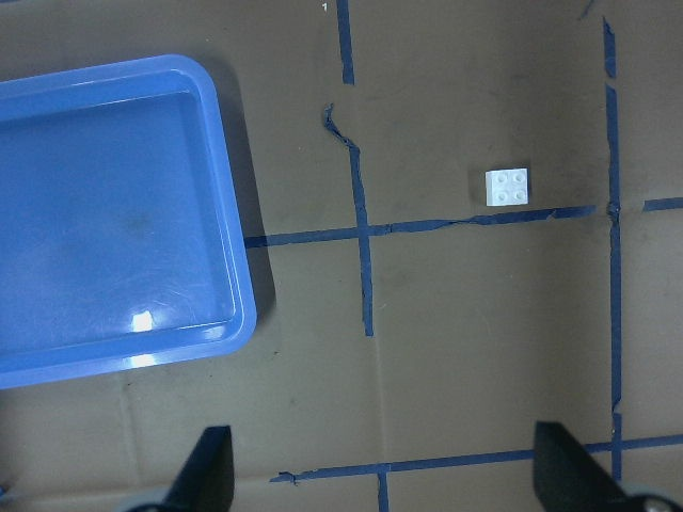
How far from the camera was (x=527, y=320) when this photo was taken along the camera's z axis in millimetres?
477

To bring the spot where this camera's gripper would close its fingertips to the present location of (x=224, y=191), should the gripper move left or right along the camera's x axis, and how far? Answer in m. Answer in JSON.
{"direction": "left", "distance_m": 0.117}

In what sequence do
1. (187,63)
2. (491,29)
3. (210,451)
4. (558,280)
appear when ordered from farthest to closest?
(558,280) > (491,29) > (187,63) > (210,451)

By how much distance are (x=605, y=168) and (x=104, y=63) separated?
1.537 ft

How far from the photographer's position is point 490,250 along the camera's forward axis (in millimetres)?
467

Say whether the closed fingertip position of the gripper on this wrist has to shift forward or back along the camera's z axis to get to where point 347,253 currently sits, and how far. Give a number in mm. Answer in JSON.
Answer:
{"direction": "forward", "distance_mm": 306}

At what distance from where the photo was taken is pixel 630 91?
1.473 ft

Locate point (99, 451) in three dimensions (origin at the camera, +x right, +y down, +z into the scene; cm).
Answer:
(-24.8, 20.0, 49.2)

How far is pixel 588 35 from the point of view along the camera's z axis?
44.2 cm

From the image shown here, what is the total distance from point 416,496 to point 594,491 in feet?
1.428

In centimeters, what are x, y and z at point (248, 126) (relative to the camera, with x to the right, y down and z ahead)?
(-9.1, -11.5, 44.9)

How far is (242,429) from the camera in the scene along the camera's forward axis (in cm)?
48.9

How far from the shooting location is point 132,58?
1.446 ft

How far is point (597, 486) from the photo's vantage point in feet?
0.363

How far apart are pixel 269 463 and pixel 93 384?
19.0 cm

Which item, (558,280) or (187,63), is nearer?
(187,63)

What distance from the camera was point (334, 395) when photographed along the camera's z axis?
48.5 cm

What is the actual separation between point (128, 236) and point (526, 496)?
471 mm

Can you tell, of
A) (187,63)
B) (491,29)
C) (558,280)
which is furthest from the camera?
(558,280)

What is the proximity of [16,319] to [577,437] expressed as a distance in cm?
56.3

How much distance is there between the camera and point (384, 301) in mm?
472

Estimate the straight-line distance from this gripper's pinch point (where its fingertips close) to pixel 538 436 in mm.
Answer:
48

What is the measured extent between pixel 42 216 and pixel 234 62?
9.02 inches

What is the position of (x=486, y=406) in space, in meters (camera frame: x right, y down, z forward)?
(0.137, 0.153, 0.488)

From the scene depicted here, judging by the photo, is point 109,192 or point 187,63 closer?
point 187,63

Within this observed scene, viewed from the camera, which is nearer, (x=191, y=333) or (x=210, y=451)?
(x=210, y=451)

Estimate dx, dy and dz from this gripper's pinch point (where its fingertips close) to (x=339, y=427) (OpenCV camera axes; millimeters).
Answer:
(-19, 113, 330)
